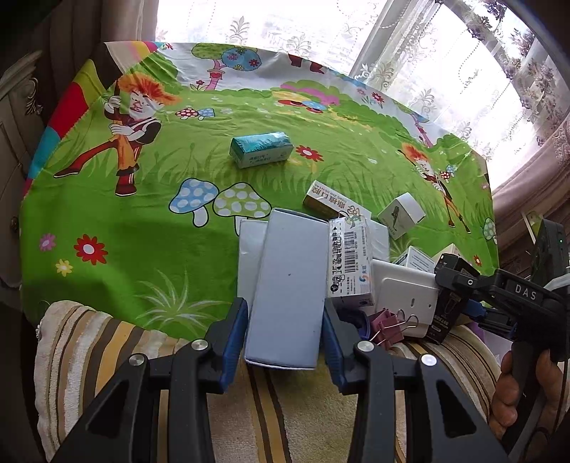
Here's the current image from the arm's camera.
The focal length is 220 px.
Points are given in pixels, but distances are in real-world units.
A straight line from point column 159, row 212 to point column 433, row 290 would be 27.2 centimeters long.
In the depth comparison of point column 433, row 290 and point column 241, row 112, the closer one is point column 433, row 290.
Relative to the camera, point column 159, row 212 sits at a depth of 18.7 centimeters.
